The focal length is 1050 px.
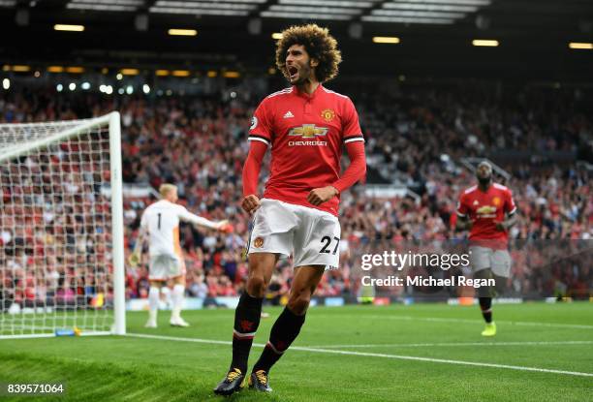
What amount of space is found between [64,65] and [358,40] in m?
10.7

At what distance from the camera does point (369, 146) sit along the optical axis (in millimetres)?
39406

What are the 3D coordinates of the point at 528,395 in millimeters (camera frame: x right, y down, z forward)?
(1545, 1297, 6996)

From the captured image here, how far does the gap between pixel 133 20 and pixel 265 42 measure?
6.61 m

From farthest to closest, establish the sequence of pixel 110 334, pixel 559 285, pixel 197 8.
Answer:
pixel 197 8 > pixel 559 285 > pixel 110 334

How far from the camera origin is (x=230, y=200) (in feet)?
106

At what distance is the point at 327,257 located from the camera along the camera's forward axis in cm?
676

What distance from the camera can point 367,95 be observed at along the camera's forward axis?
140 ft

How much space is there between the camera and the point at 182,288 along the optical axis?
16.2 m

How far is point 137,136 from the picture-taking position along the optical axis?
34812 millimetres

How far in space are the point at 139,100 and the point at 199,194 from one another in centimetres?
643

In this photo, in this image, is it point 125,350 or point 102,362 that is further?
point 125,350

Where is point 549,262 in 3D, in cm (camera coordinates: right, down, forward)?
(652, 157, 2702)

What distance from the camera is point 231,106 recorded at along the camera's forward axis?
38.8m

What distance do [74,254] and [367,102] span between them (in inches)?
982

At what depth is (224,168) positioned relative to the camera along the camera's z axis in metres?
34.4

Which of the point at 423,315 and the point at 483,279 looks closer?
the point at 483,279

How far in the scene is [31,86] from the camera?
36.3 m

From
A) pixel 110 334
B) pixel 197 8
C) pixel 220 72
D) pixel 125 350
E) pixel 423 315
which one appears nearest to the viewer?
pixel 125 350

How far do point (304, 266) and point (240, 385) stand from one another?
85cm

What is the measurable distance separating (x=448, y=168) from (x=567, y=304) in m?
14.1

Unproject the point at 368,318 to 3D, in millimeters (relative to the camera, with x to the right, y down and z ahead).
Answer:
(1275, 2072, 18562)

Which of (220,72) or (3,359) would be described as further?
(220,72)
